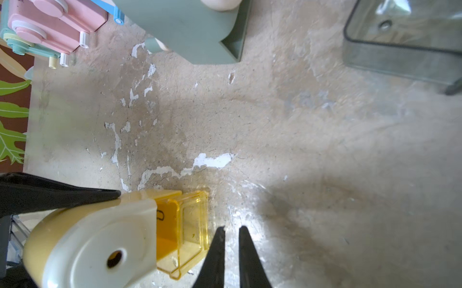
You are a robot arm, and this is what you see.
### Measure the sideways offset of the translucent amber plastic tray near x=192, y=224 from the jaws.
0.032 m left

